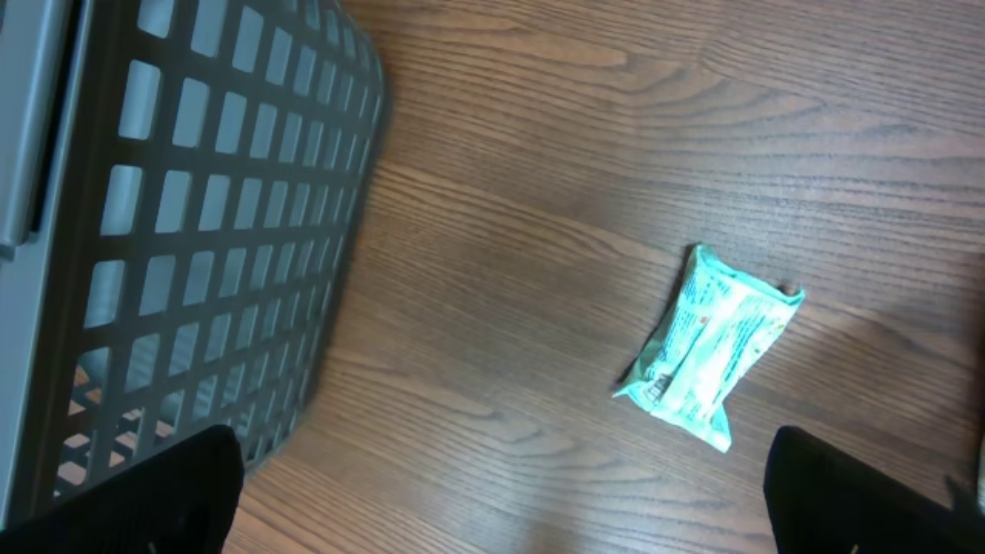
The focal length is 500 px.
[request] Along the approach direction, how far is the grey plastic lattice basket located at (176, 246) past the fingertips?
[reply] 0.123 meters
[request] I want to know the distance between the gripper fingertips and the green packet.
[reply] 0.292 meters
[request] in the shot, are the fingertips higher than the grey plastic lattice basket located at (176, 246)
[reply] no
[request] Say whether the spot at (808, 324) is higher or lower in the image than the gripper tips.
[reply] higher
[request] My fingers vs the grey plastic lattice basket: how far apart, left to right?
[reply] left by 0.134 meters
